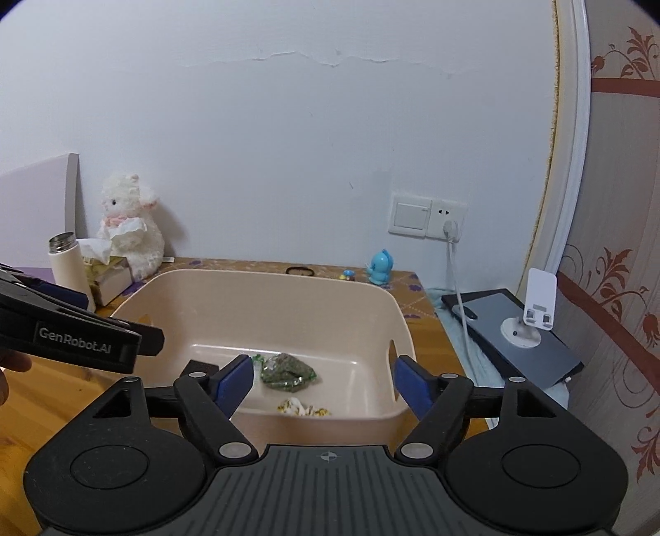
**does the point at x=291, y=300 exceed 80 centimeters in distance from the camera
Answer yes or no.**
no

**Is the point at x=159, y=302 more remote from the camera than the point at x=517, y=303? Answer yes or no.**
no

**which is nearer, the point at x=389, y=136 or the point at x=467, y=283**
point at x=389, y=136

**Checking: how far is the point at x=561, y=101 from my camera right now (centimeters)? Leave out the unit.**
48.0

